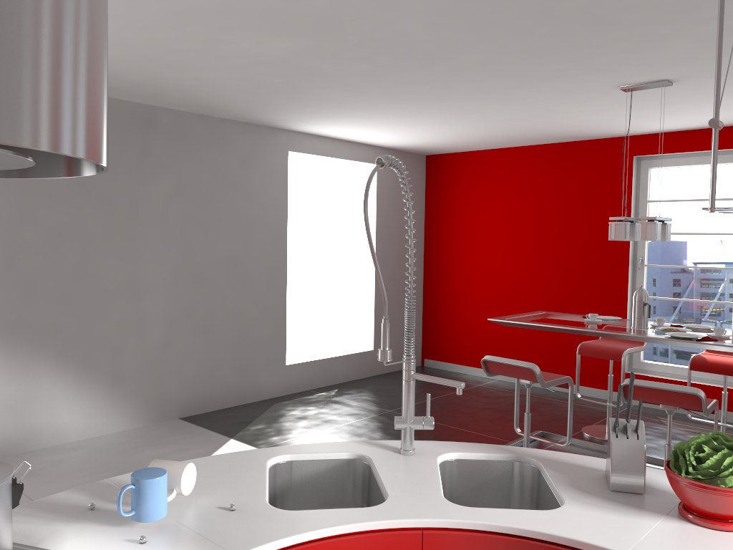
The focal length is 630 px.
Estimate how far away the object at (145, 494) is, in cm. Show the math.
Edges: (144, 468), (144, 522)
True size ≈ 12.5 cm
Size in pixels = 522 - 468 = 54 px
Depth = focal length · true size / size in pixels = 630 · 12.5 / 54 = 145.8 cm
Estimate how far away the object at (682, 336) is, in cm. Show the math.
Edges: (667, 333), (702, 337)
True size ≈ 21.7 cm
Size in pixels = √((702 - 667)² + (337 - 333)²) = 35 px
Depth = focal length · true size / size in pixels = 630 · 21.7 / 35 = 390.6 cm
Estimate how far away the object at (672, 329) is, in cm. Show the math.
Edges: (655, 329), (686, 328)
True size ≈ 20.1 cm
Size in pixels = √((686 - 655)² + (329 - 328)²) = 31 px
Depth = focal length · true size / size in pixels = 630 · 20.1 / 31 = 408.5 cm
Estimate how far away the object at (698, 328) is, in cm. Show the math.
Edges: (683, 325), (713, 328)
True size ≈ 20.4 cm
Size in pixels = √((713 - 683)² + (328 - 325)²) = 30 px
Depth = focal length · true size / size in pixels = 630 · 20.4 / 30 = 428.4 cm
